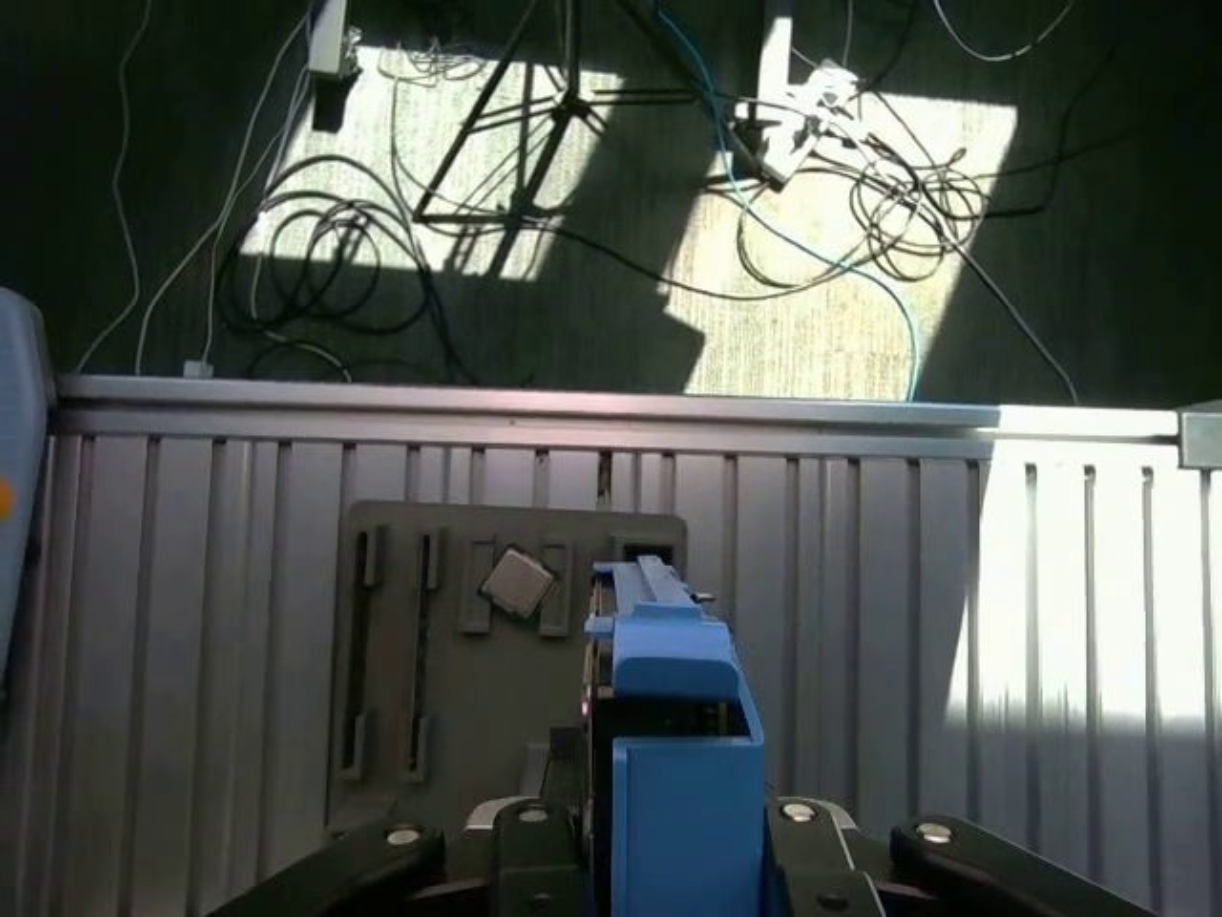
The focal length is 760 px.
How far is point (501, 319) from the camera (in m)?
1.330
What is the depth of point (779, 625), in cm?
47.7
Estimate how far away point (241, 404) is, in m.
0.466
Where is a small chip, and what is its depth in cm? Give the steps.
Position in the image: (520, 581)
Edges: (502, 609), (535, 558)
Size in pixels = sqrt((535 - 502)^2 + (609 - 558)^2) = 61 px
Physical size ≈ 3.6 cm
Distance = focal length * physical size / size in pixels = 760 * 3.6 / 61 = 44.9 cm
